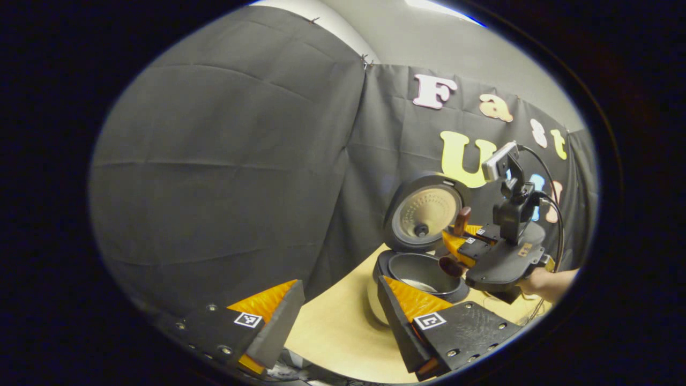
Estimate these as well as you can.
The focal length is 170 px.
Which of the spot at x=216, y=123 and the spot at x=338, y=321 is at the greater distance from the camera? The spot at x=216, y=123.
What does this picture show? A fisheye view shows two black and orange gripper fingers in front of a light wooden table with an open-lidded cooker, while a hand-held gripper reaches in from the right and black cloth with colourful letters hangs behind.
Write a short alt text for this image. Fisheye view of grippers around an open cooker on a wooden table, with colourful letters on a black backdrop.
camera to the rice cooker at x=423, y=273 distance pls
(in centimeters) 40.5 centimeters.
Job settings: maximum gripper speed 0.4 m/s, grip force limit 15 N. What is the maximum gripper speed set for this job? The maximum gripper speed is 0.4 m/s.
